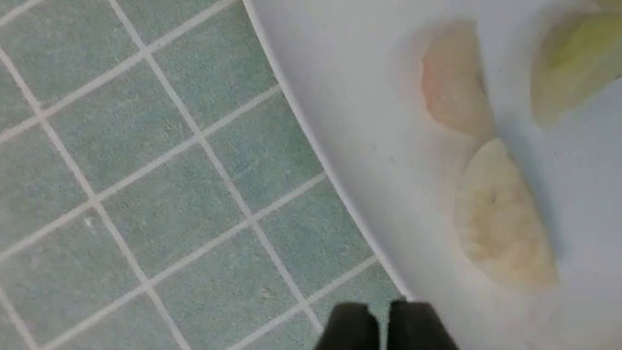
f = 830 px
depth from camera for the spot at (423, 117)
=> 0.321 m
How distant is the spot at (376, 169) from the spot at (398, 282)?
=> 0.045 m
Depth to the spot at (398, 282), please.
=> 0.308 m
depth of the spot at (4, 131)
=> 0.330 m
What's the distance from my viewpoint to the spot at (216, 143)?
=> 0.329 m
